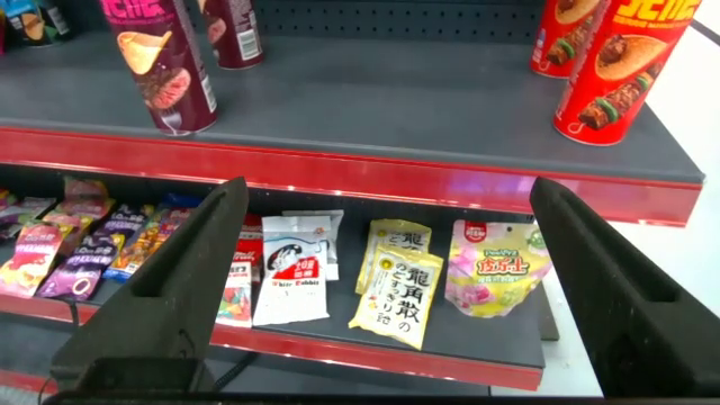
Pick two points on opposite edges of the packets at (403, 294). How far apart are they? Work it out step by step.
Actual span ~ 12.2 cm
Edges: (368, 284), (431, 303)
Span in pixels = sqrt((431 - 368)**2 + (303 - 284)**2) = 66 px
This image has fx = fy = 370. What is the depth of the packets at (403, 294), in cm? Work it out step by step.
Depth = focal length * actual span / span in pixels = 370 * 12.2 / 66 = 68.4 cm
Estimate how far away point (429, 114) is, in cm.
40.5
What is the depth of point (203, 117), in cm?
37.9
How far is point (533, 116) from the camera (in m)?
0.398
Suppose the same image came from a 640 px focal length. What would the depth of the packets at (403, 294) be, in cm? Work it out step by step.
Depth = focal length * actual span / span in pixels = 640 * 12.2 / 66 = 118.3 cm
